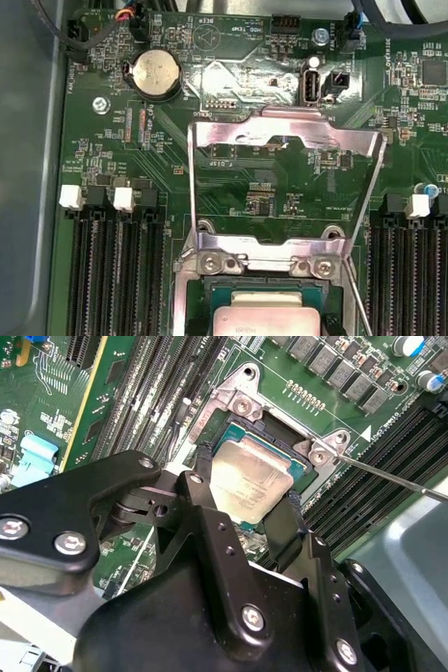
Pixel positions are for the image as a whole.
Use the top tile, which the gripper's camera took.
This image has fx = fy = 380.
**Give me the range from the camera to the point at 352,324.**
155 mm

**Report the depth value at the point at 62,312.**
158 mm

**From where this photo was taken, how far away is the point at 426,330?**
152 mm

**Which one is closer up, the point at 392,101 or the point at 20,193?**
the point at 20,193

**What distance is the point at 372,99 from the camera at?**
166 mm

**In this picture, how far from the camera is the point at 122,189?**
146 mm

